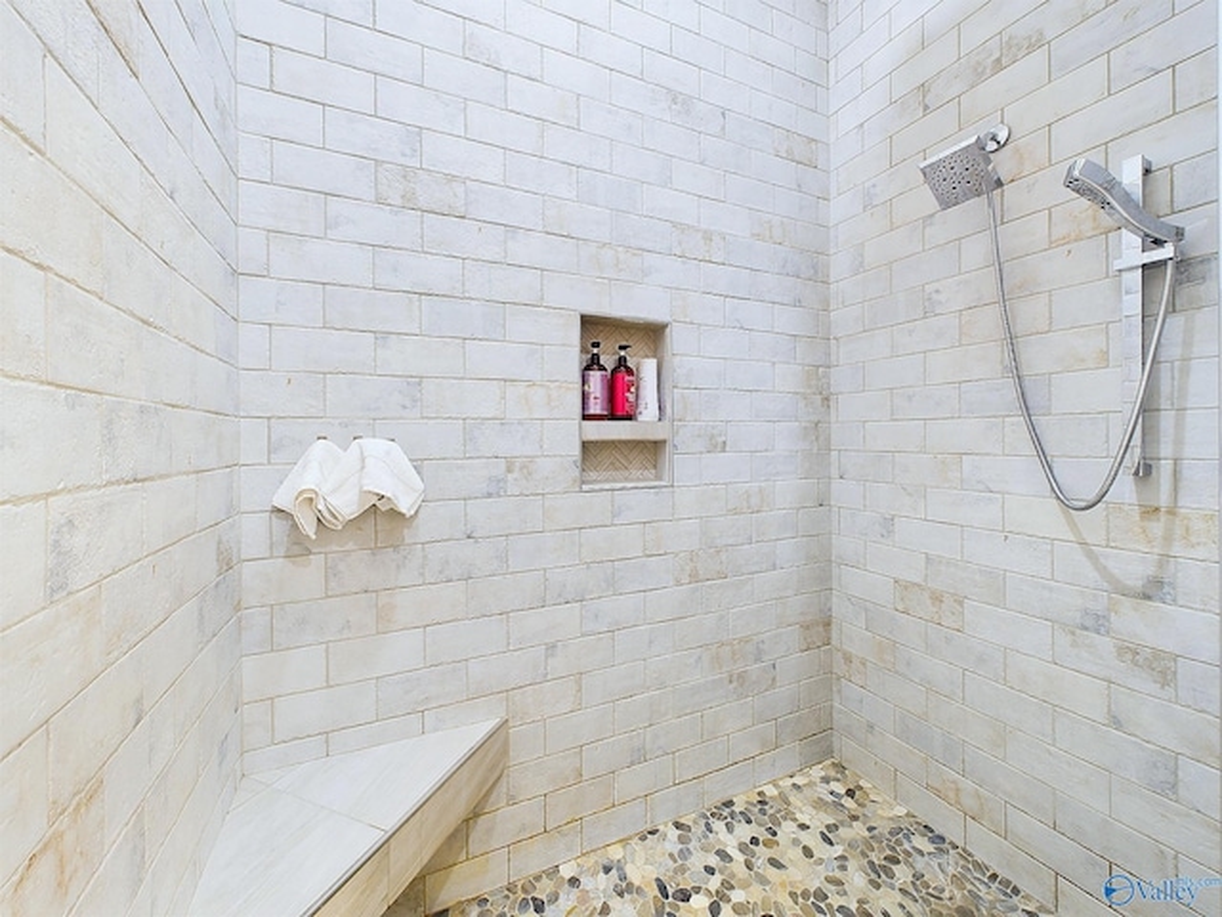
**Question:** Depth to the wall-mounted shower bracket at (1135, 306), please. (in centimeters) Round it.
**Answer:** 125

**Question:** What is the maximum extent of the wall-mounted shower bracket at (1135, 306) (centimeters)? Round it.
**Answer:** 60

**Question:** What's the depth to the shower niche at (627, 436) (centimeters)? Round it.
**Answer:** 166

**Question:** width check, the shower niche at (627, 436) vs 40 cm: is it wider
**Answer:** no

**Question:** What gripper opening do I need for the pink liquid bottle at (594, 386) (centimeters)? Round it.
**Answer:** 7

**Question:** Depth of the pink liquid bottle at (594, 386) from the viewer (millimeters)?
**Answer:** 1638

